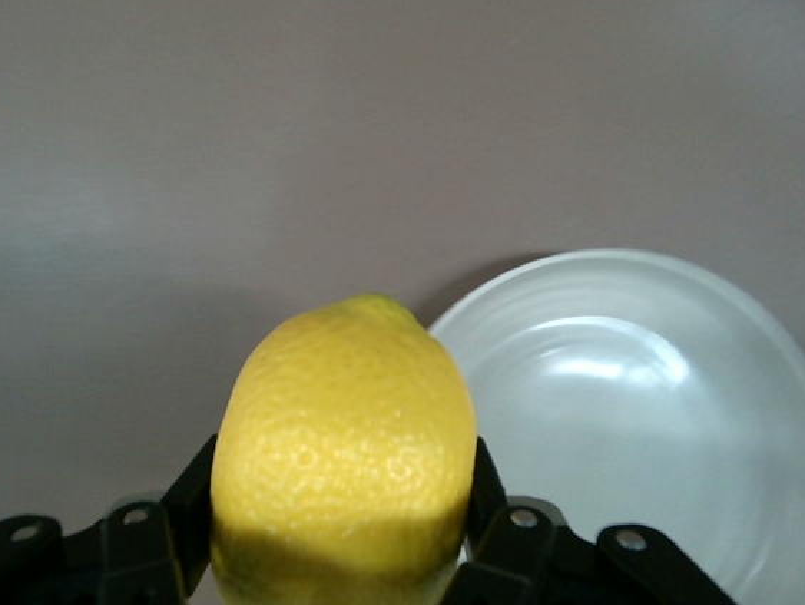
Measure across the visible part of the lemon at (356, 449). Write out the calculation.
True size ~ 5.6 cm
Endpoints: (217, 449), (474, 449)
Size in the image = 474 - 217 = 257 px
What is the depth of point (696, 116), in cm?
26.4
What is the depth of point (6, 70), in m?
0.252
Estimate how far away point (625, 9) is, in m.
0.264
